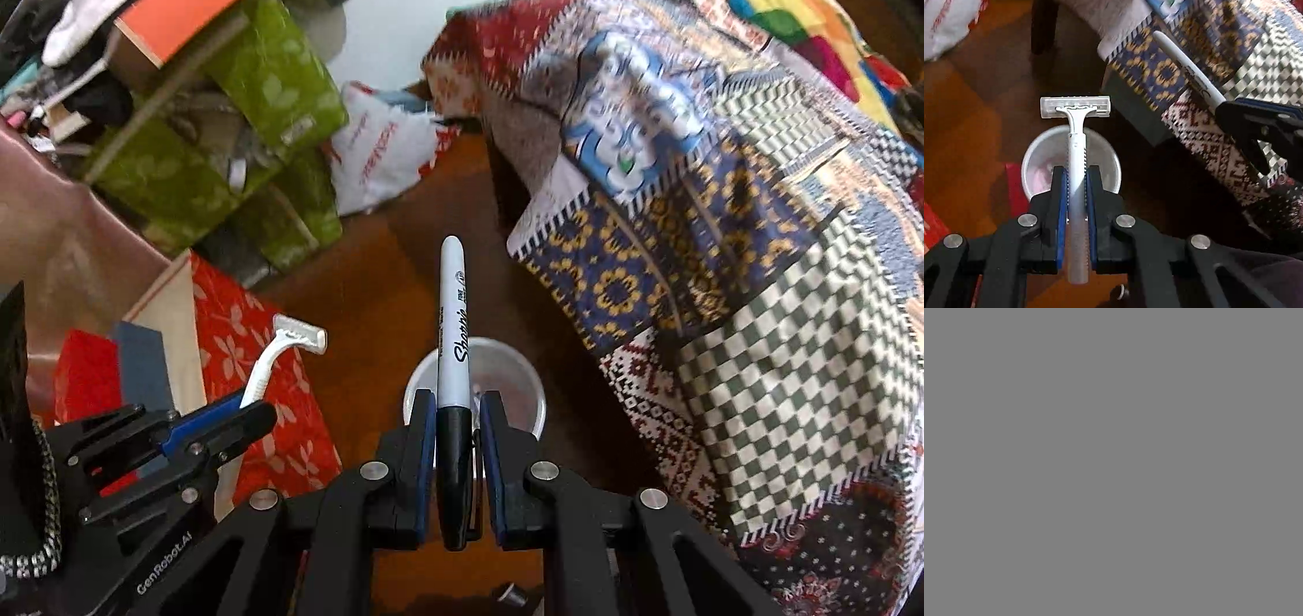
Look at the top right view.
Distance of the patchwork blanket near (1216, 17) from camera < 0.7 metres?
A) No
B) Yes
B

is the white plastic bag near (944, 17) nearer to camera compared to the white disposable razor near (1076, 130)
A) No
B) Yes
A

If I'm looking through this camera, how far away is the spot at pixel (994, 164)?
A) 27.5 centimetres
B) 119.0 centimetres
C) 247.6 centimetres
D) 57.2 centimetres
D

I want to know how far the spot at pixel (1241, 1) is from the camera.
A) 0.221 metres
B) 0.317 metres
B

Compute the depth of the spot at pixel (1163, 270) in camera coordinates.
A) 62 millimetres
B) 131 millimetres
A

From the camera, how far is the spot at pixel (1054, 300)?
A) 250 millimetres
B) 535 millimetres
B

